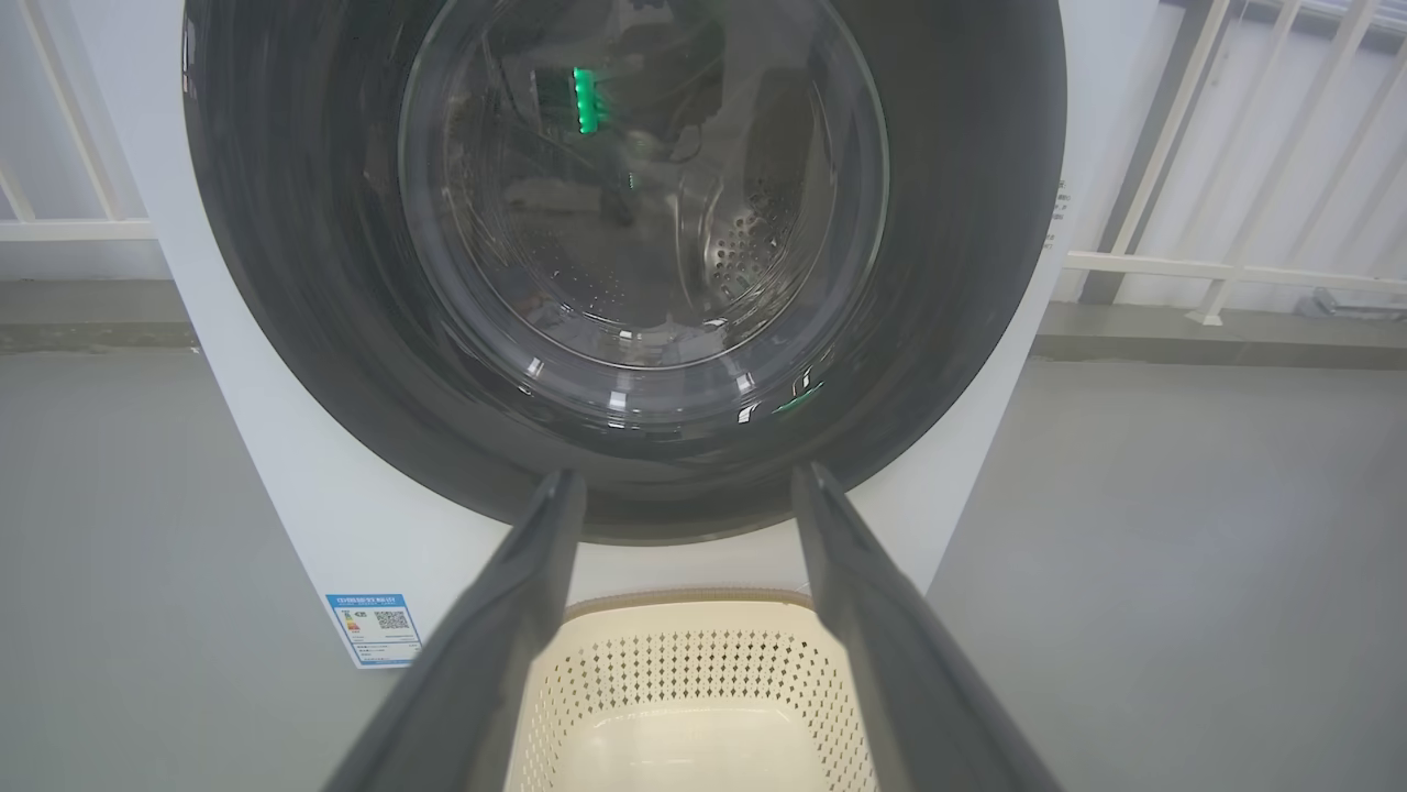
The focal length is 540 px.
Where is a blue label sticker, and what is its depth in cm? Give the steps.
Pixel: (374, 614)
Endpoints: (343, 631), (416, 628)
Span in the image = √((416 − 343)² + (631 − 628)²) = 73 px
Actual span ≈ 7.0 cm
Depth = focal length × actual span / span in the image = 540 × 7.0 / 73 = 51.8 cm
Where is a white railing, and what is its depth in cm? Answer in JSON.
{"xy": [124, 227], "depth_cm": 94.8}
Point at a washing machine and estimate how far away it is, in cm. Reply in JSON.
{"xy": [828, 168], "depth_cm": 34.0}
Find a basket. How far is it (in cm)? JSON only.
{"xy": [690, 694], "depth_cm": 55.2}
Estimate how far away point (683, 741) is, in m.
0.527
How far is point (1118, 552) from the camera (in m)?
0.789
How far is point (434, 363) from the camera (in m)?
0.354
